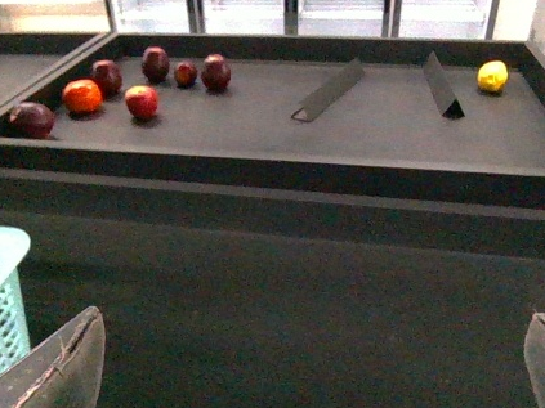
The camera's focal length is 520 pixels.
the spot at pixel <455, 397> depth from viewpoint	54 cm
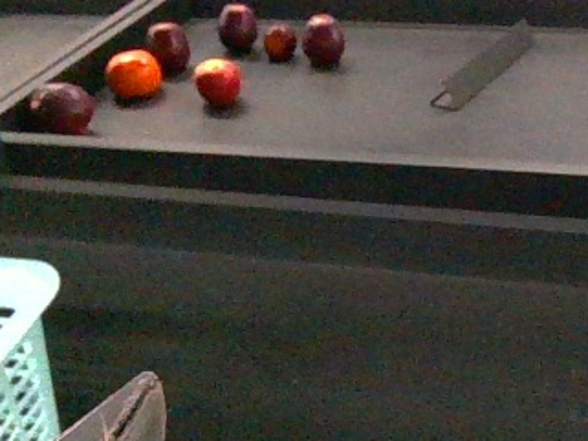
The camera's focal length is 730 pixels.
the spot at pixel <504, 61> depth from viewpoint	127 cm
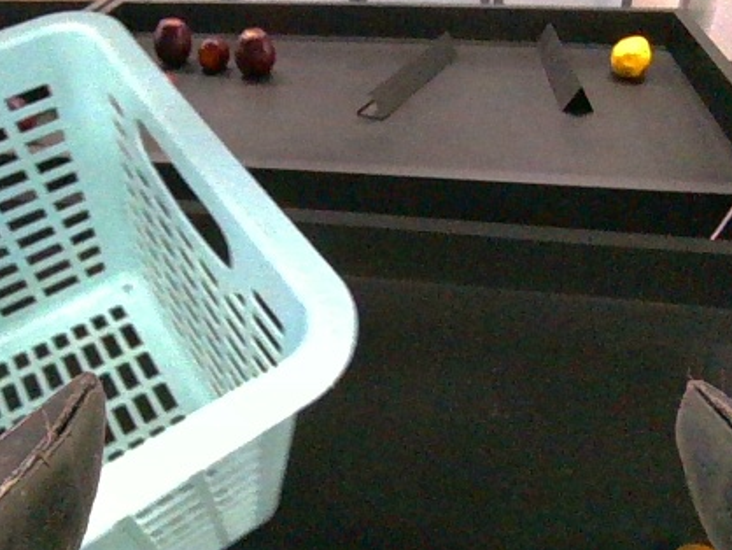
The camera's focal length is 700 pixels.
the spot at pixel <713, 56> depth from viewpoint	111 cm
